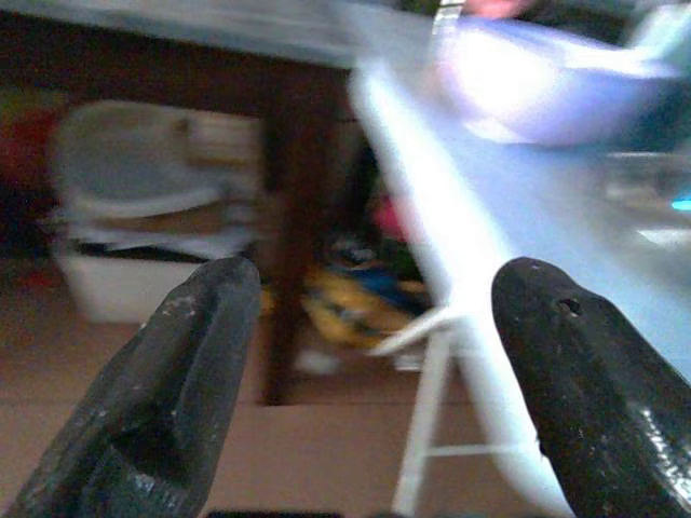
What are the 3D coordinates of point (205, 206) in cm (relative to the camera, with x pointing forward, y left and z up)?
(92.3, 30.3, 10.5)

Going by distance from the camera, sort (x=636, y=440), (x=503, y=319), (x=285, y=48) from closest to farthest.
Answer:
(x=636, y=440) < (x=503, y=319) < (x=285, y=48)

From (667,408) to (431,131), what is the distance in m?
0.335

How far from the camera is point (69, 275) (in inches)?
39.85

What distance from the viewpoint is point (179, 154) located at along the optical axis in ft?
3.204

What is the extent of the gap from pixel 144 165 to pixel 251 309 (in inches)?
37.42

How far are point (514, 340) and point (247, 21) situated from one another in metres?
0.478

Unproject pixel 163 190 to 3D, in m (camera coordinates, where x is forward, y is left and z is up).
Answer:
(0.890, 0.377, 0.134)

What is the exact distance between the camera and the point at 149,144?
0.981 meters

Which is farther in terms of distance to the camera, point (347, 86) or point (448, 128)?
point (347, 86)

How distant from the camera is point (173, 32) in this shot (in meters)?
0.417

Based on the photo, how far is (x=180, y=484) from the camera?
6.4 centimetres

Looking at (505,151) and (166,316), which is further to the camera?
(505,151)

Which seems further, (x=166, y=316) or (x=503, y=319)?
(x=503, y=319)

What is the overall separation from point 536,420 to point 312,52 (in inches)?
17.60

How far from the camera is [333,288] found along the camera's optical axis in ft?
3.028

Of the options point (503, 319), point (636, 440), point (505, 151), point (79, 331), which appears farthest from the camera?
point (79, 331)

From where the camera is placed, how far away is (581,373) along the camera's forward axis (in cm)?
6.8

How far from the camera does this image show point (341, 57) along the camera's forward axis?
46.0 cm

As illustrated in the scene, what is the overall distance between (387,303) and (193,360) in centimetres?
83.9

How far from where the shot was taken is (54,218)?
0.990 m

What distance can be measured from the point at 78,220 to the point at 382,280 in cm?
60.8

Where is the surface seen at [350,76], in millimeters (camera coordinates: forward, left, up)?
(482, 0, 198)
